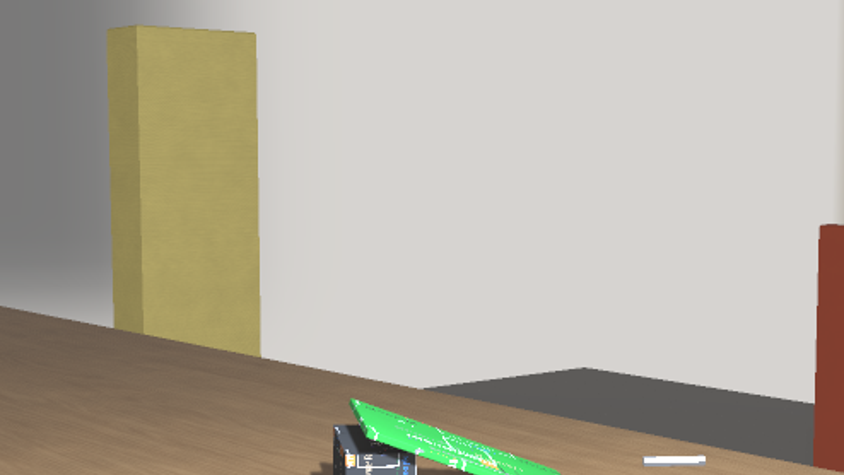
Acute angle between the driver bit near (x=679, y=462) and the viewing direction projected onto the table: 88 deg
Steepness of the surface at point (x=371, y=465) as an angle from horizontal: 90 deg
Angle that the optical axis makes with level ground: 3 deg
